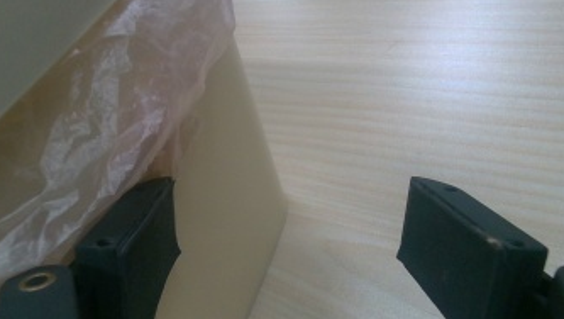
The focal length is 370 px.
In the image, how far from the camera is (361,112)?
0.229 metres

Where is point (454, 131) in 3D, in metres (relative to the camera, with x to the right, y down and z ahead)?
(0.092, -0.015, 0.204)

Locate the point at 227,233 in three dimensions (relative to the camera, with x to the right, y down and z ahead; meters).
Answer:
(-0.020, 0.027, 0.135)

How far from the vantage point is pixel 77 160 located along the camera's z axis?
0.232 feet

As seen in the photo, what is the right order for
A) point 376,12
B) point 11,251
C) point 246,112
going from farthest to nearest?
point 376,12 > point 246,112 > point 11,251

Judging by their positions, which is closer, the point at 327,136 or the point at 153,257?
the point at 153,257

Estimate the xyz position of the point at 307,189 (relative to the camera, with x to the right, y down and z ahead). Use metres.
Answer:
(0.013, 0.016, 0.202)

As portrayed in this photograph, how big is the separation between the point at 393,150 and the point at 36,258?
178 millimetres

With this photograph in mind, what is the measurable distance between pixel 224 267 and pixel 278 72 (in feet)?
0.571

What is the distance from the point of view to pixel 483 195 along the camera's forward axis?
0.578ft

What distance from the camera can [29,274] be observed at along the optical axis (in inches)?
2.33

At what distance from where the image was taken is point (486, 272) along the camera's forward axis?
0.236 feet

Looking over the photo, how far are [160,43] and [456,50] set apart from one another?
0.219m

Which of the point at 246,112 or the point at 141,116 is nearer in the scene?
the point at 141,116

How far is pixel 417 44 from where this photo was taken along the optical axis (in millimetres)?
259

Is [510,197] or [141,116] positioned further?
[510,197]

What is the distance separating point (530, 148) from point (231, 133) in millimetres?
151

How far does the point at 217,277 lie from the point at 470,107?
0.165m

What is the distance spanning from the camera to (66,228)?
0.069 meters

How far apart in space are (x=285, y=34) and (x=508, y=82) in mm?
166

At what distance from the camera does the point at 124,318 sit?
63 mm

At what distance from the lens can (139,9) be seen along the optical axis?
7.8 centimetres

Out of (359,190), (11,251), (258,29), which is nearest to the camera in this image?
(11,251)
